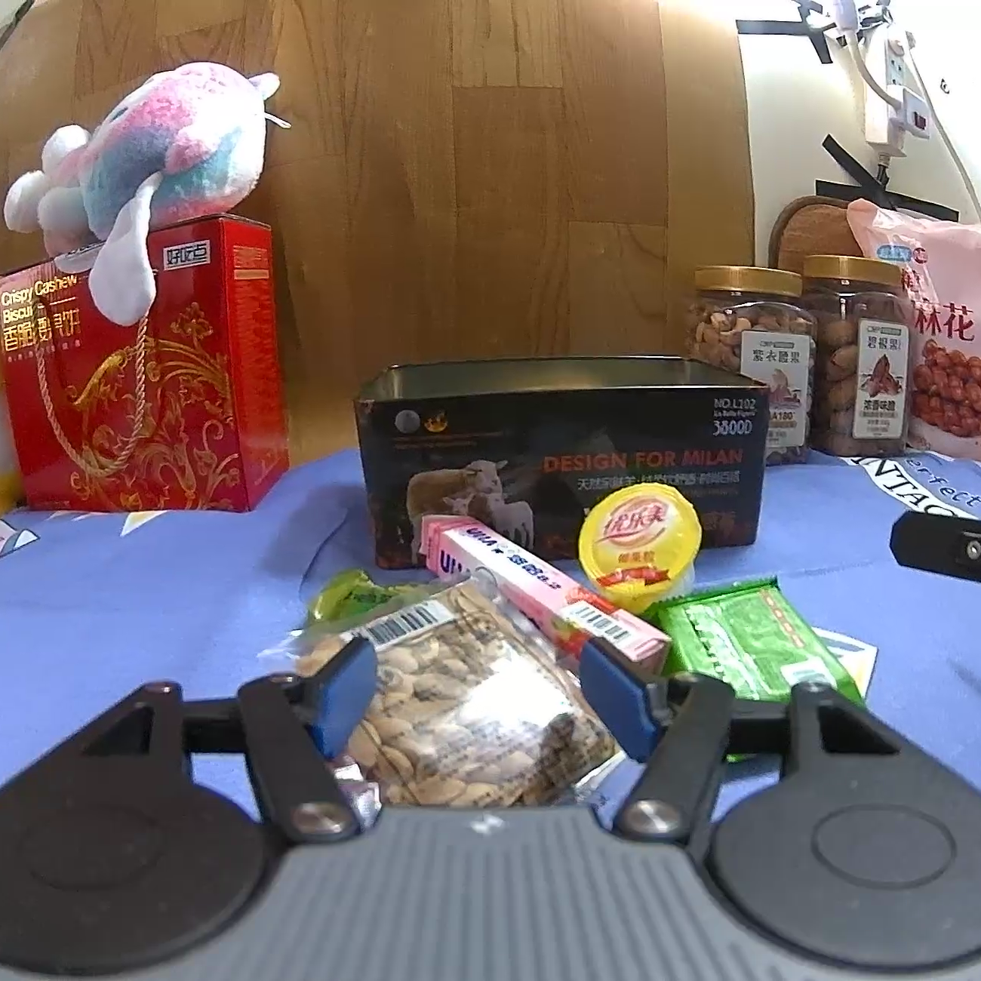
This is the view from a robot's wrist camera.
With col = int(2 * x / width), which index would the yellow-lidded jelly cup get, column 1 or column 0?
A) column 1 B) column 0
Answer:
A) column 1
Which way should I slide the crop box to centre the yellow-lidded jelly cup, right or left?
A) left B) right
Answer:
B) right
